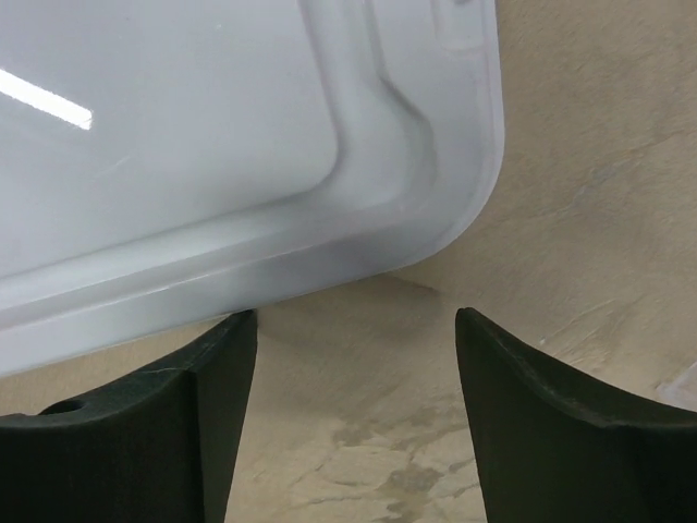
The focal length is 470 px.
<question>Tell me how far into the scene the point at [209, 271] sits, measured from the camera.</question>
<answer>14.3 centimeters</answer>
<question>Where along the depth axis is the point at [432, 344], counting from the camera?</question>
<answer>16.9 centimeters</answer>
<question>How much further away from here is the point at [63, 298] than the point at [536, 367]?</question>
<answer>4.8 centimeters</answer>
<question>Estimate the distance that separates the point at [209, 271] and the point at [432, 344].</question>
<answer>8.1 centimeters</answer>
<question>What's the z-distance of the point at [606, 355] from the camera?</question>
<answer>18.2 centimeters</answer>
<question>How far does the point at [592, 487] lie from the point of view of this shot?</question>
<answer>6.1 centimeters</answer>
